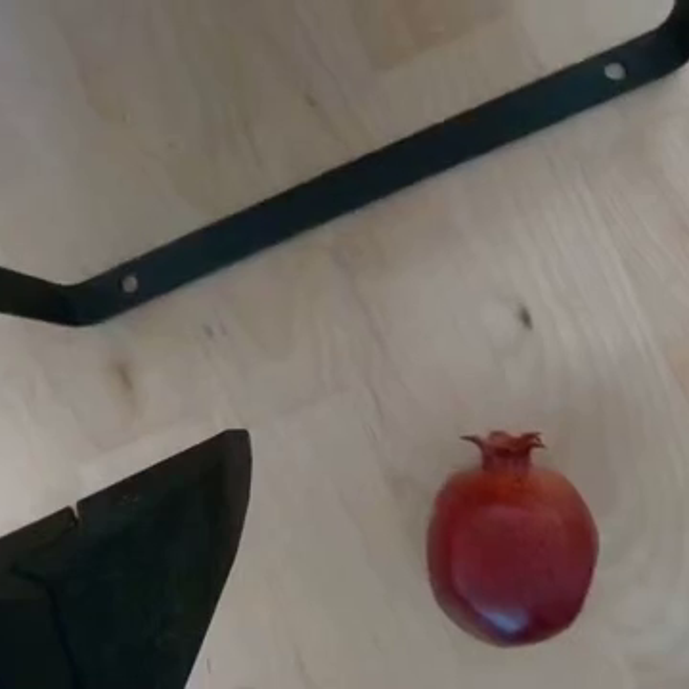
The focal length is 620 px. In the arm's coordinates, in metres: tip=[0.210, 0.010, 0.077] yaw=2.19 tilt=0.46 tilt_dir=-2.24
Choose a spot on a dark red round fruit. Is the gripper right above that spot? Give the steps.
Dark red round fruit: pixel (511, 546)
Spot straight below the gripper: (485, 435)
Gap right in the picture ≈ 0.006 m
Gap up in the picture ≈ -0.025 m
Picture right, in the arm's axes = (cos(yaw), sin(yaw)) = (cos(2.19), sin(2.19)) = (-0.580, 0.814)
Picture up, in the arm's axes = (-sin(yaw), cos(yaw)) = (-0.814, -0.580)
Move = gap right × picture right + gap up × picture up = 0.006 × (-0.580, 0.814) + (-0.025) × (-0.814, -0.580) = (0.017, 0.019) m
Goal = tip + move = (0.210, 0.010) + (0.017, 0.019) = (0.227, 0.029) m
Length of the move = √(0.017² + 0.019²) = 0.025 m
Lined up (within 0.02 m)? 0.025 ≥ 0.02, so no
